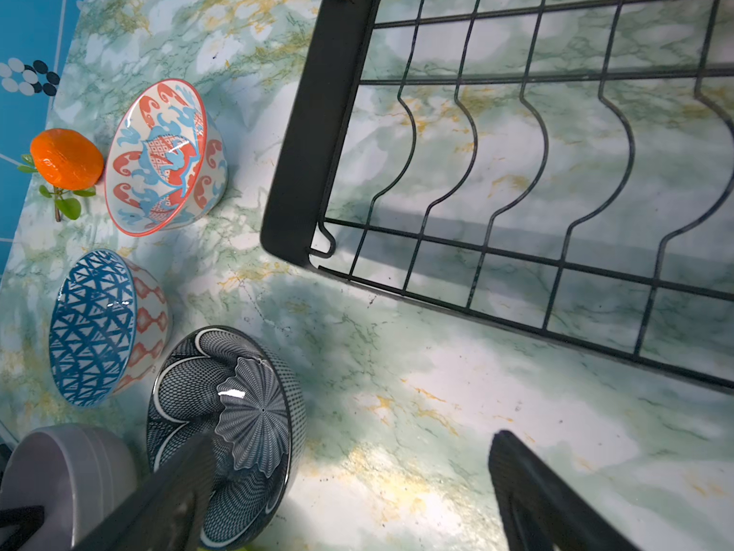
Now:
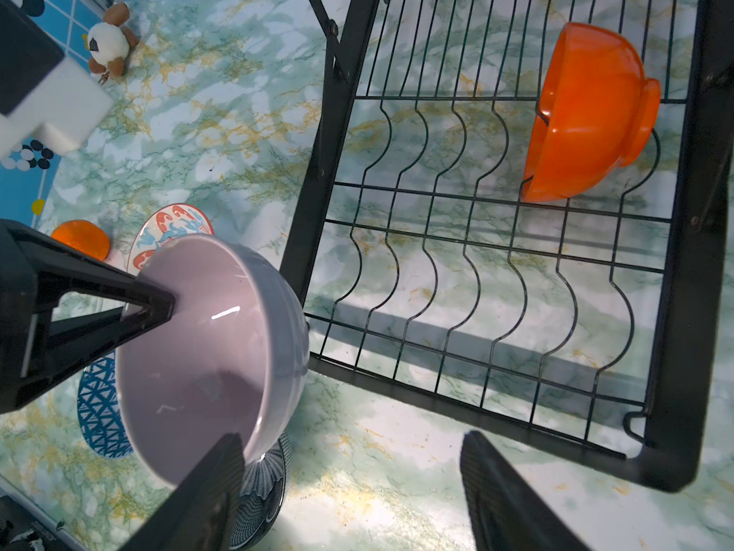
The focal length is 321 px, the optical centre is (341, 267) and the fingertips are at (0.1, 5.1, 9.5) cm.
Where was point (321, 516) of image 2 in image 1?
[349, 508]
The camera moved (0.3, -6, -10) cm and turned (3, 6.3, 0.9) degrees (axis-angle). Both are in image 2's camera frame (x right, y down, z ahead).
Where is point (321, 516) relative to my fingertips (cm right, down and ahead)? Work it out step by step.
Match in image 1: (349, 508)
Lens distortion: small, but non-square pixels can throw off triangulation
Depth ≈ 29.4 cm
Right of the camera ≈ -1.9 cm
Down from the camera ≈ 21.3 cm
From the fingertips = (right, down, depth) - fingertips = (-1.9, 21.3, 29.4) - (0.1, 5.1, 9.5) = (-2.0, 16.2, 19.9) cm
Would closing now pinch that exact spot? no
